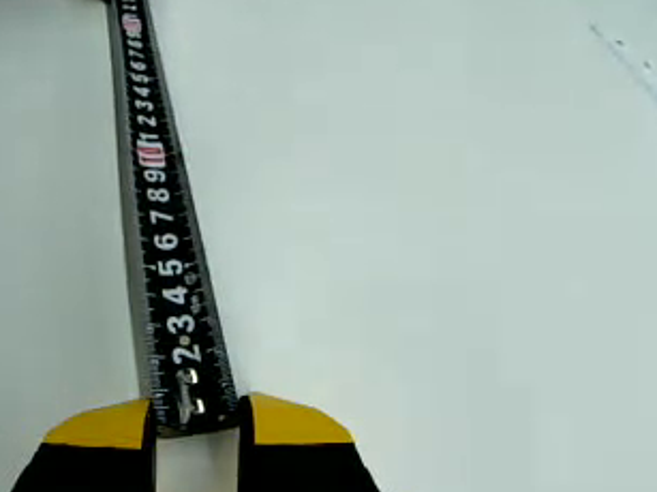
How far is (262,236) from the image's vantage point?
170 mm

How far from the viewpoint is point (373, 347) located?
157mm

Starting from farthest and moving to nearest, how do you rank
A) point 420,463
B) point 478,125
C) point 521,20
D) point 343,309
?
1. point 521,20
2. point 478,125
3. point 343,309
4. point 420,463

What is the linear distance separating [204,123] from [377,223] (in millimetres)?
89

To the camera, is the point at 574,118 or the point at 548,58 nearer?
the point at 574,118

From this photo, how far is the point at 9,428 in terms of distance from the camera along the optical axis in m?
0.111

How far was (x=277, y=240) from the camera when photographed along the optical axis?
6.68 inches

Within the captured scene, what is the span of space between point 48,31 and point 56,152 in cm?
10.8

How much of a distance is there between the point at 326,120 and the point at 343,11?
0.340 feet

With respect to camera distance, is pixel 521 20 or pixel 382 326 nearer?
pixel 382 326

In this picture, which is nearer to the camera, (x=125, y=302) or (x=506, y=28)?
(x=125, y=302)

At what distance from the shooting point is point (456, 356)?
16.2 centimetres

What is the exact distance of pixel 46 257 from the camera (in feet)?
0.473

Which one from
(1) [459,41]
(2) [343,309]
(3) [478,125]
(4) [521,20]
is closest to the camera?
(2) [343,309]

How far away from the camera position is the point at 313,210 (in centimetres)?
18.0

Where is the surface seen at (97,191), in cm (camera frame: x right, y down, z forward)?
(-9.2, -2.1, 16.4)

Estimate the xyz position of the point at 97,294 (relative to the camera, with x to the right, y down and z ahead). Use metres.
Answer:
(-0.079, 0.019, 0.143)

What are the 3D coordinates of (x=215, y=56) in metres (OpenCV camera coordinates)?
(-0.057, -0.100, 0.218)

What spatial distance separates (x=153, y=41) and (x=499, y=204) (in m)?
0.191

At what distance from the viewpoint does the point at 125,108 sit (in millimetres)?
178

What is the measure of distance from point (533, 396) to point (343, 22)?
226 mm

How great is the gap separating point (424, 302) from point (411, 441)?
52 millimetres

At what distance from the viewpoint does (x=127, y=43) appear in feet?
0.646
